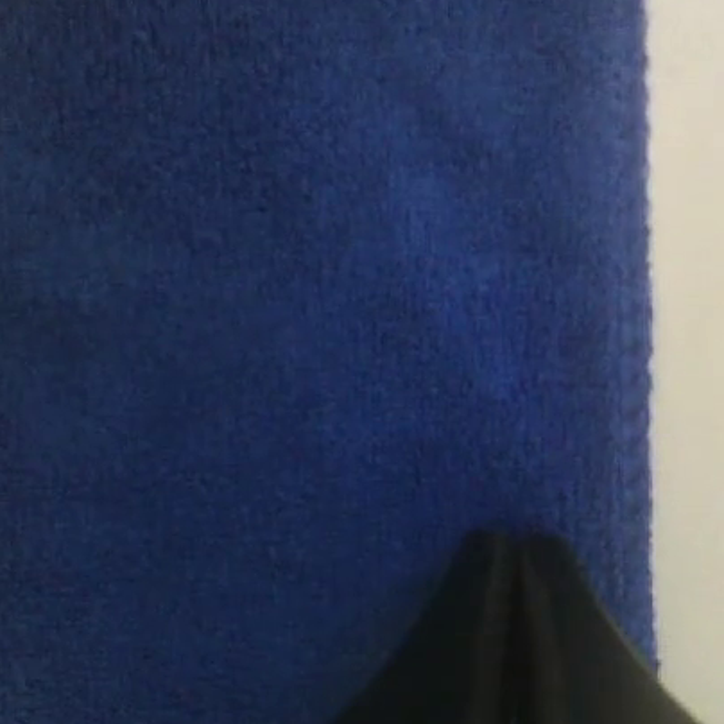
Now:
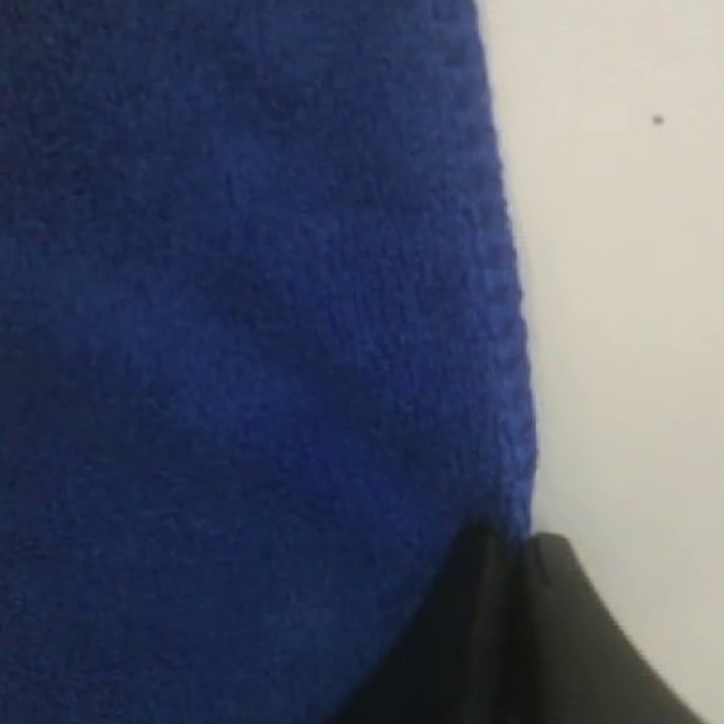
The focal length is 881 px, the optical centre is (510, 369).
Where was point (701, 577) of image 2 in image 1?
out of view
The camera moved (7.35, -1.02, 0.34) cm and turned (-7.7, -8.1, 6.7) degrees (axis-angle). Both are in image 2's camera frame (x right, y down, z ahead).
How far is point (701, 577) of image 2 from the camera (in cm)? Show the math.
In image 1: out of view, so can't triangulate
Depth by eye ≈ 12.7 cm
